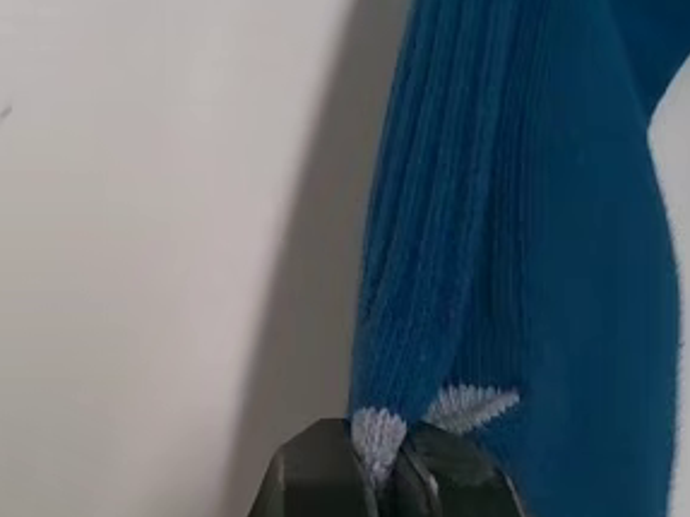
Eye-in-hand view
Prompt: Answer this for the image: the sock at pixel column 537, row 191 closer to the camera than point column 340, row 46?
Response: Yes

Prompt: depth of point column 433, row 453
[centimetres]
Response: Approx. 8.2 cm

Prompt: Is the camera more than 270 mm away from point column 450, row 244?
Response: No

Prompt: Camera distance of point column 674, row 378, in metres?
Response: Approx. 0.138 m

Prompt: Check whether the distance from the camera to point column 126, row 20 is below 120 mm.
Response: No

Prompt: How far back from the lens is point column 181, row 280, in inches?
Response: Approx. 5.1 in

